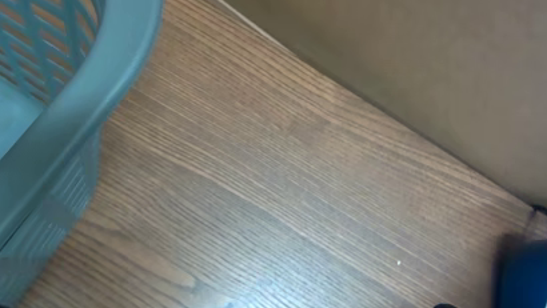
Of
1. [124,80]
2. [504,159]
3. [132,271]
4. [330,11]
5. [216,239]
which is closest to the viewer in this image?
[124,80]

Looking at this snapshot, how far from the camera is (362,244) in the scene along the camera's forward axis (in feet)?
1.45

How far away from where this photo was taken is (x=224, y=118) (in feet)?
1.45

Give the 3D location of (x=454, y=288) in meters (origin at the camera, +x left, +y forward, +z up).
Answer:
(-0.179, 0.455, -0.135)

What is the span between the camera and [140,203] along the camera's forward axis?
0.39 metres

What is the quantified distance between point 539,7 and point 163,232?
0.34 metres

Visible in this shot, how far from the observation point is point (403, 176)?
1.562 ft

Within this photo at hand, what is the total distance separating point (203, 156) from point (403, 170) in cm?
21.2

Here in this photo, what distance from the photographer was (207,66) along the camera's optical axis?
452 millimetres

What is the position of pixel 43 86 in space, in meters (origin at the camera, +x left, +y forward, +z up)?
(0.187, 0.333, 0.056)

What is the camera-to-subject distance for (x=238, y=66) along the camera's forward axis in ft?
1.51

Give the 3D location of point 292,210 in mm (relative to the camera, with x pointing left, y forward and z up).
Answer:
(-18, 432, -55)

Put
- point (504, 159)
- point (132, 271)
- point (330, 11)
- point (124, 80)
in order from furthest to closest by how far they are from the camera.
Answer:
point (504, 159) → point (330, 11) → point (132, 271) → point (124, 80)

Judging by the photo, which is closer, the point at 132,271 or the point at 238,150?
the point at 132,271

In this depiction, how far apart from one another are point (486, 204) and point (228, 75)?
308 millimetres

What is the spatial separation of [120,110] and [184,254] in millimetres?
154

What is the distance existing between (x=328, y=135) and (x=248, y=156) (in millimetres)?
90

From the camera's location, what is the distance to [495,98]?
0.42 meters

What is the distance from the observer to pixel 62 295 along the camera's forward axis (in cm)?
35.1

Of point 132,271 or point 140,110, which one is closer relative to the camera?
point 132,271

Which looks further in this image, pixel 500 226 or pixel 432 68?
pixel 500 226

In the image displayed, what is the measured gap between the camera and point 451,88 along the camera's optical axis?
0.44m

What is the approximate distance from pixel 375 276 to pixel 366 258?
0.065ft
